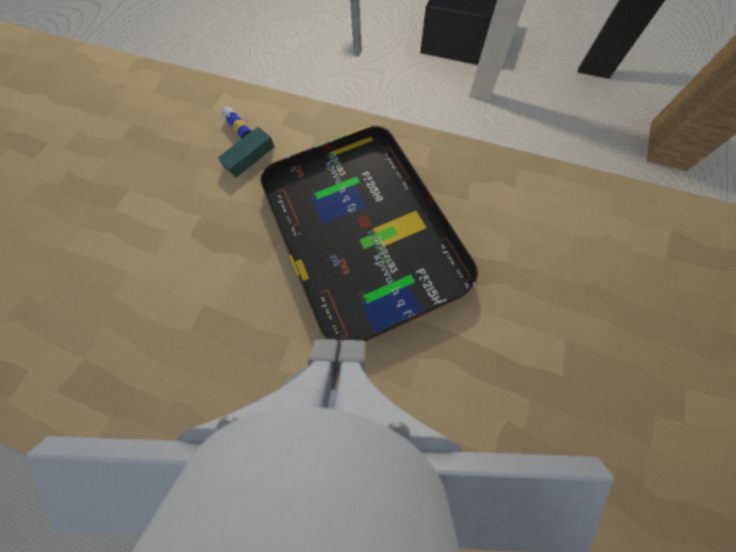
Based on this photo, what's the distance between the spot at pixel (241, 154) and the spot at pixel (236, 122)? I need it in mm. 71
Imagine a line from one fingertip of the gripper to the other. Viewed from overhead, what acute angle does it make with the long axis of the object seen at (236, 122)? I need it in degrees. 50
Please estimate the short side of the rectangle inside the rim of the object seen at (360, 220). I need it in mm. 211
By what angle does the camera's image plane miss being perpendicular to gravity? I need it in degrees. 22
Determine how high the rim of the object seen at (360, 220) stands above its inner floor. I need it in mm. 22
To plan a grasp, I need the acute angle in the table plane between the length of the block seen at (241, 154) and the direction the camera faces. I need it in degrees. 47
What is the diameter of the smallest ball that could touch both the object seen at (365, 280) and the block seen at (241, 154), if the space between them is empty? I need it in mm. 41
